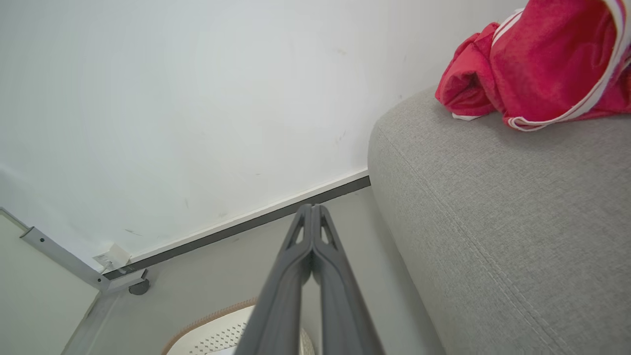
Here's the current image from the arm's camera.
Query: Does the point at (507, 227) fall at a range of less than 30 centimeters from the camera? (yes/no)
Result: Yes
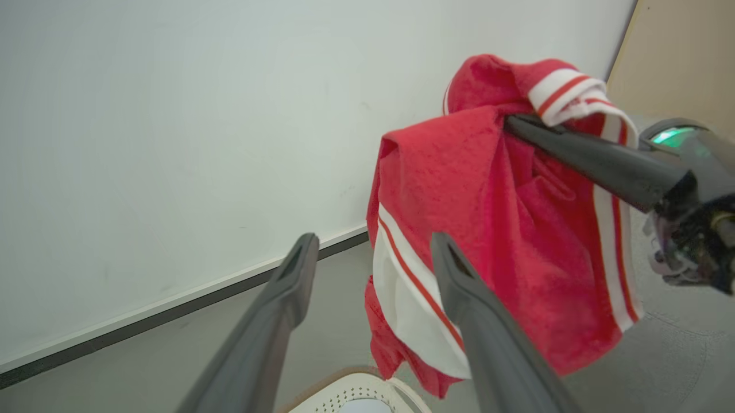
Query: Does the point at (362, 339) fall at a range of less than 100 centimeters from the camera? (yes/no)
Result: Yes
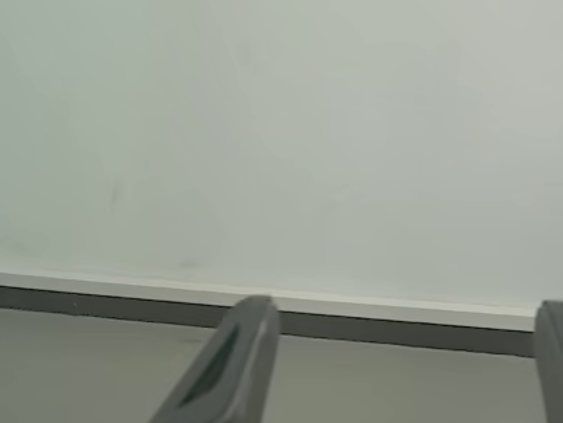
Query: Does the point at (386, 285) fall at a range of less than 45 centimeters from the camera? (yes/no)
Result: No
